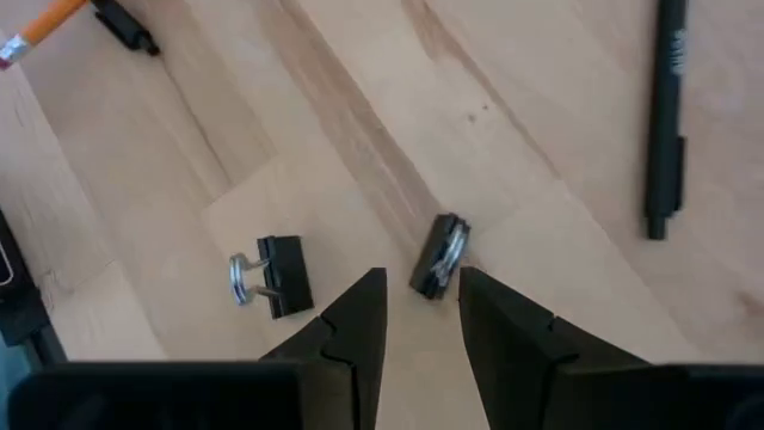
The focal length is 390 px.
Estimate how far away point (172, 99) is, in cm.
18.8
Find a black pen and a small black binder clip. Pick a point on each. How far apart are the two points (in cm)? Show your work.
Black pen: at (666, 142), depth ≈ 14.9 cm
Small black binder clip: at (438, 258), depth ≈ 15.2 cm
Gap across the image ≈ 10.0 cm
Depth gap = 15.2 - 14.9 = 0.3 cm
Distance = sqrt(gap across the image^2 + depth gap^2) = sqrt(10.0^2 + 0.3^2) = 10.0 cm
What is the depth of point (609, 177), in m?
0.156
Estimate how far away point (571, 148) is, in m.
0.159
